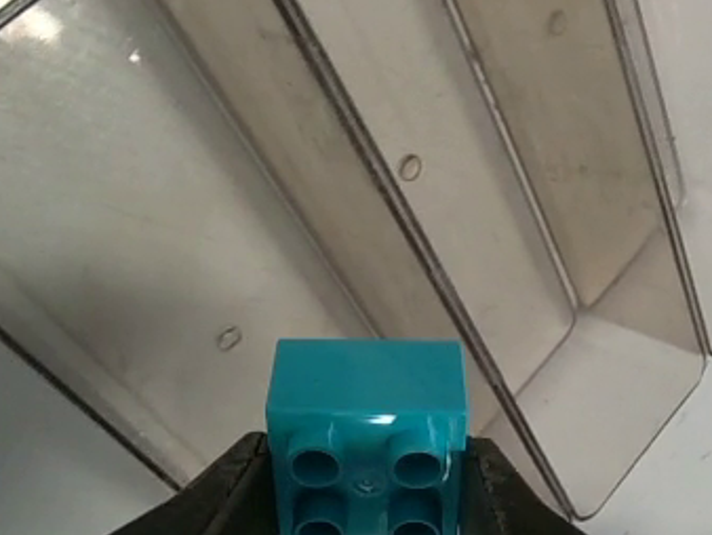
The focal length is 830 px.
Depth difference? point column 561, row 333 vs. the cyan brick @ column 365, row 415. Answer in inches. -> About 8.2 inches.
Depth difference? point column 546, row 403 vs. point column 220, row 529. Answer in inches. -> About 8.5 inches.
Depth difference? point column 129, row 354 vs. point column 430, row 504. Answer in inches. -> About 3.6 inches.
Depth difference? point column 595, row 407 vs. point column 203, row 47. Answer in inches. -> About 3.3 inches.
Between the cyan brick @ column 365, row 415 and point column 430, row 504, what's the distance? Answer in inches. -> About 0.8 inches.
